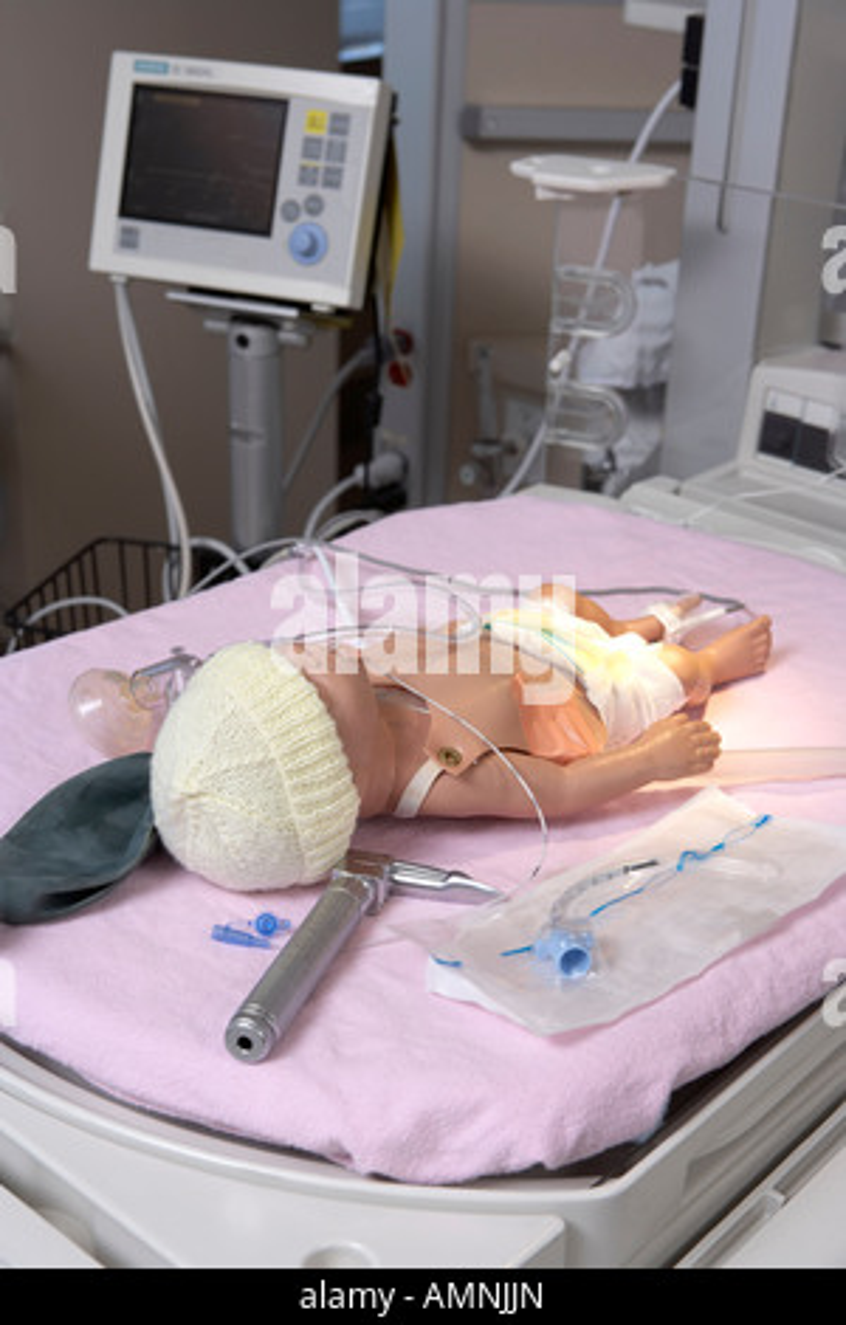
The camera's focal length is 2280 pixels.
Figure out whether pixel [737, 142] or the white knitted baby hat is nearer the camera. the white knitted baby hat
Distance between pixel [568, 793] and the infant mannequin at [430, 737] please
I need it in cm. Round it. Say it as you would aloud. ten centimetres
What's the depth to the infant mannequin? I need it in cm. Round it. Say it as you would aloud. one hundred forty-six centimetres
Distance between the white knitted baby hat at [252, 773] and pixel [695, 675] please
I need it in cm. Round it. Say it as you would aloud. forty-two centimetres
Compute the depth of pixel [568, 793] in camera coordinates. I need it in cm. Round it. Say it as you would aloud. one hundred forty-seven centimetres
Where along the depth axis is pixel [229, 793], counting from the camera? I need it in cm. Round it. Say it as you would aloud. one hundred thirty-four centimetres
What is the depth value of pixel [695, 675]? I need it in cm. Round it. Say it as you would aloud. one hundred sixty-three centimetres
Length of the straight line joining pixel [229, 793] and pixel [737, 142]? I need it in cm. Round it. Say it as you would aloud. ninety-nine centimetres
